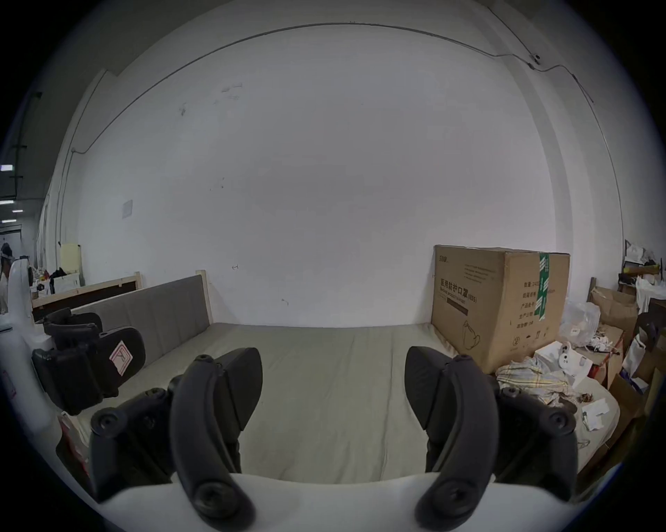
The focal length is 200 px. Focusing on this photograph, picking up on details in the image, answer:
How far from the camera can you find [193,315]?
1.00 m

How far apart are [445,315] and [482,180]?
93.1cm

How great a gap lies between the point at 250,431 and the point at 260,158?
4.436 feet

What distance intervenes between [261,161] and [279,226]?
445 millimetres

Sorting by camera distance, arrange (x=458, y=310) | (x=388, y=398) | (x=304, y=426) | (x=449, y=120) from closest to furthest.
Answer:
(x=304, y=426), (x=388, y=398), (x=458, y=310), (x=449, y=120)

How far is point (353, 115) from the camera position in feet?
3.29

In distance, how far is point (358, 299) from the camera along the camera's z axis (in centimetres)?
114.1

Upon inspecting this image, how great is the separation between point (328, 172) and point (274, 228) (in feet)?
1.50

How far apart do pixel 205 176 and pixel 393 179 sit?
125.2 centimetres

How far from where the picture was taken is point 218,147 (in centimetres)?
107.3

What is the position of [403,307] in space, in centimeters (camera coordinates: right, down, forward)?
(42.7, 24.8, 113.2)

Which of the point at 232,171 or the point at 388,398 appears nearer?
the point at 388,398

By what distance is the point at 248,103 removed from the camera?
1.02 m

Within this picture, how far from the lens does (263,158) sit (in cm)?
107.1

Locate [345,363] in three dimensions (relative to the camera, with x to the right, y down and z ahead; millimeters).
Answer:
(54, 415, 773)

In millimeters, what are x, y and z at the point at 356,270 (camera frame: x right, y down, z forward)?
(136, 25, 1122)

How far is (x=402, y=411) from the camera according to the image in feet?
1.56

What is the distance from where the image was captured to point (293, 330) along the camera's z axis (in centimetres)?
112.3

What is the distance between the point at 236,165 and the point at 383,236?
3.420ft

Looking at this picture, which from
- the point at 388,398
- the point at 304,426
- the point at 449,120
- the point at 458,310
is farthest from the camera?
the point at 449,120

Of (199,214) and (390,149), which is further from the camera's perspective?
(199,214)

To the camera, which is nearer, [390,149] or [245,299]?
[390,149]

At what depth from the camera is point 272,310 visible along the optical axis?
118.3cm
